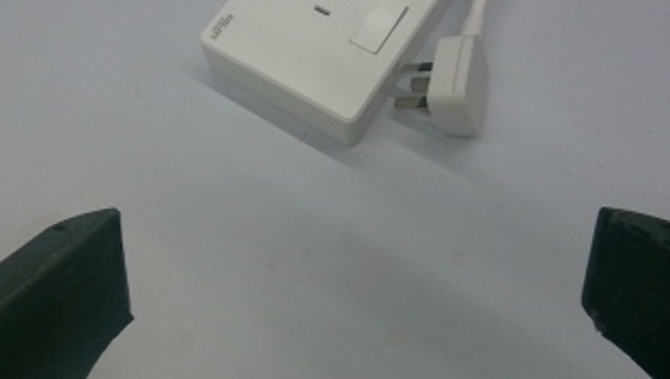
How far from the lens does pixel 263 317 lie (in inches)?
7.80

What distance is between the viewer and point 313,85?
20.4 cm

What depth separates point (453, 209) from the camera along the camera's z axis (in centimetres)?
21.0

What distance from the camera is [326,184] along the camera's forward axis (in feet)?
0.709

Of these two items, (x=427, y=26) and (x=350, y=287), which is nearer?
(x=350, y=287)

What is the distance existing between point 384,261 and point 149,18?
0.591 feet

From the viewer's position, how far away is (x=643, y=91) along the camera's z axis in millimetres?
225

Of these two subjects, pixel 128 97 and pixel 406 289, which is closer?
pixel 406 289

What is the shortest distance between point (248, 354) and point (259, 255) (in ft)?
0.138

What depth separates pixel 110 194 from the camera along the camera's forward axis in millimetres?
218

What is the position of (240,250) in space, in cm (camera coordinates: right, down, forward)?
(-4.2, 2.7, 20.7)

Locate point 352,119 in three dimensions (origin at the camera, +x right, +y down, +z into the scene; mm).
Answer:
(7, -30, 200)

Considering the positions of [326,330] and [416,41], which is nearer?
[326,330]

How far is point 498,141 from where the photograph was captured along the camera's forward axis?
220 millimetres

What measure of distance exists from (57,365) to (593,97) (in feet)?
0.775

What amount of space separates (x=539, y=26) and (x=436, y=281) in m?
0.138

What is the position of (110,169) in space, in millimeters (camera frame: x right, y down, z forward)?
(-109, -10, 222)

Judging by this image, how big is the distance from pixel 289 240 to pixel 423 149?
74mm

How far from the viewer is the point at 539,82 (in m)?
0.228

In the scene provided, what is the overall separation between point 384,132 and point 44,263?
0.174 m

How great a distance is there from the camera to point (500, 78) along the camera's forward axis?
0.754ft
